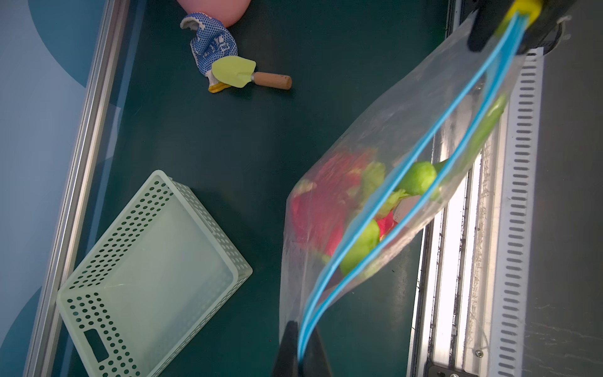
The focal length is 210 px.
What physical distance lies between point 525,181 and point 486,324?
210 millimetres

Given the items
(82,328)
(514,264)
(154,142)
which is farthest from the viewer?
(154,142)

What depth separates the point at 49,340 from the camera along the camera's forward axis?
1.368 ft

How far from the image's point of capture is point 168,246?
0.449m

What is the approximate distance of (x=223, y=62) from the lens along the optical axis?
0.446m

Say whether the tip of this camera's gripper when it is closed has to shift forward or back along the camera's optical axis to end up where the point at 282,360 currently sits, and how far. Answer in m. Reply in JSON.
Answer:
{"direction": "back", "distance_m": 0.027}

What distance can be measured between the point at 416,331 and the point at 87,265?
60.0 cm

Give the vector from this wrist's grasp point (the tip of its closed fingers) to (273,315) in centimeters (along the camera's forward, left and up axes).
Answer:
(29.2, 4.5, -14.5)

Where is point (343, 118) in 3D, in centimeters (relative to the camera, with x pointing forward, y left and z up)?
(40.2, -8.7, 14.7)

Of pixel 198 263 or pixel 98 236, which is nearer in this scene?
pixel 198 263

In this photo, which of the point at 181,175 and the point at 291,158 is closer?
the point at 291,158

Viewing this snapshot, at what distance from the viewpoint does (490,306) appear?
31.1 centimetres

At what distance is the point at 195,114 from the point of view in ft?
1.571

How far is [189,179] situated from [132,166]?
0.537ft

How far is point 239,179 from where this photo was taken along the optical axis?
435 millimetres

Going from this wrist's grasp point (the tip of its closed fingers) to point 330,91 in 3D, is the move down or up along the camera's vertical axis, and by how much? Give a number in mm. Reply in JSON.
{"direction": "up", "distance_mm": 253}

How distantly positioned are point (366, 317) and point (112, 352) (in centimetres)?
48.1

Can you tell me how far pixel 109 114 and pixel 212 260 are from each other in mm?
413

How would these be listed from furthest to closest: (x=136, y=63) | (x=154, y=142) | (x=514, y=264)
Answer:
(x=136, y=63) > (x=154, y=142) > (x=514, y=264)

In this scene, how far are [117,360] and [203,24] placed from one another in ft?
2.076

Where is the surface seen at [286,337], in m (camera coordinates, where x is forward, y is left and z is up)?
(0.080, 0.004, -0.048)

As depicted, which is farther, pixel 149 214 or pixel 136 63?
pixel 136 63

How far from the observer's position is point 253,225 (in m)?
0.416

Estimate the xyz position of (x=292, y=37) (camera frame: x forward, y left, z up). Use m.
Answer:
(0.447, 0.011, 0.326)

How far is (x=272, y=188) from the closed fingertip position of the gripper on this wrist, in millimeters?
334

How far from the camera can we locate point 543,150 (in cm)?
32.2

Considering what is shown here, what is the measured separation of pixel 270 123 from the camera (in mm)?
434
